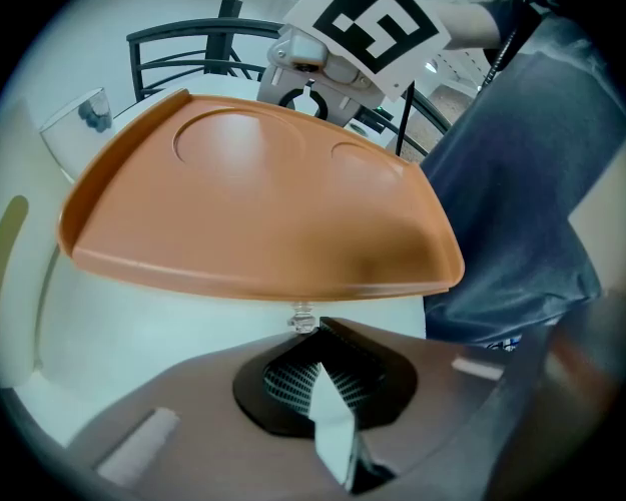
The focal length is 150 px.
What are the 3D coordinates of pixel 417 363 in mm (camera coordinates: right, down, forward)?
(41, 45, 45)

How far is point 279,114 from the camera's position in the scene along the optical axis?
0.09 metres

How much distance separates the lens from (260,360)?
0.186 feet

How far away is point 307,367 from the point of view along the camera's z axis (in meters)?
0.09

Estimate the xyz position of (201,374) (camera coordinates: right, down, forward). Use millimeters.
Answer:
(-44, 49, 41)

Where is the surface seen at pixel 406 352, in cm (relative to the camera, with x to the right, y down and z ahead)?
(4.1, 4.5, 5.4)

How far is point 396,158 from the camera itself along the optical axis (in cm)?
14.0

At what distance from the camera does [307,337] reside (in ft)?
0.28

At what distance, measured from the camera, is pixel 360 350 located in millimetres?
65

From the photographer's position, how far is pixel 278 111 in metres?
0.09

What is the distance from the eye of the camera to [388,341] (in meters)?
0.07

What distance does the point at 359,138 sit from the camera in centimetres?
12.8
